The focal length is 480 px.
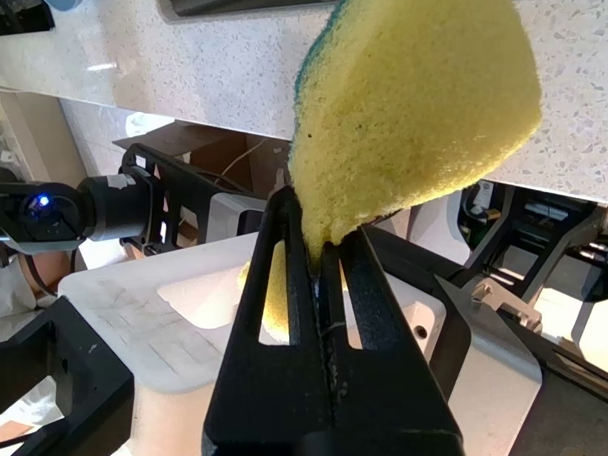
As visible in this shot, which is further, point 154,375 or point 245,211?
point 245,211

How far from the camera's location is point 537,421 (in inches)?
13.34

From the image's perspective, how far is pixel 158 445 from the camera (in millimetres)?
246

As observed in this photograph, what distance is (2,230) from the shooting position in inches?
20.11

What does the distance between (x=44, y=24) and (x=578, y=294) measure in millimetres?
1060

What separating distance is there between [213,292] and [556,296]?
0.896 m

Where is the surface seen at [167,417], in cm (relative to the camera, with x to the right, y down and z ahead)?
(-6.9, 9.5, 23.7)

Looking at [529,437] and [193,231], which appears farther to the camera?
[193,231]

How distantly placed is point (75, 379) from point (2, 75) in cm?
92.8

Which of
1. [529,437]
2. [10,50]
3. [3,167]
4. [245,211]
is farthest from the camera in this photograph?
[3,167]

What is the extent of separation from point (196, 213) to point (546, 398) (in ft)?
1.343

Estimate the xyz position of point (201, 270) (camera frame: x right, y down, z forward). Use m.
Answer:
(-0.078, 0.031, 0.356)

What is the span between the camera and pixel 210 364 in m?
0.258

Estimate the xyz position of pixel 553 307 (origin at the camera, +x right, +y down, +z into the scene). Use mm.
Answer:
(515, 164, 1048)

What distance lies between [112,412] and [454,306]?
267 mm

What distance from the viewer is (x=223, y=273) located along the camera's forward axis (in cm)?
36.5

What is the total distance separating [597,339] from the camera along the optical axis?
3.280 ft

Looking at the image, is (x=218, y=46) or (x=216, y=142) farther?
(x=216, y=142)

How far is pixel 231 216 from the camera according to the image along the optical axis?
527mm

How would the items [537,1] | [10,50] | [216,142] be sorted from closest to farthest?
[537,1] → [10,50] → [216,142]

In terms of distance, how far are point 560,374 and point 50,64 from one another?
0.755 m

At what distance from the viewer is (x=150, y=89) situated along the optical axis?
518 mm

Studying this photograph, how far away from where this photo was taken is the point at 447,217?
111.4cm
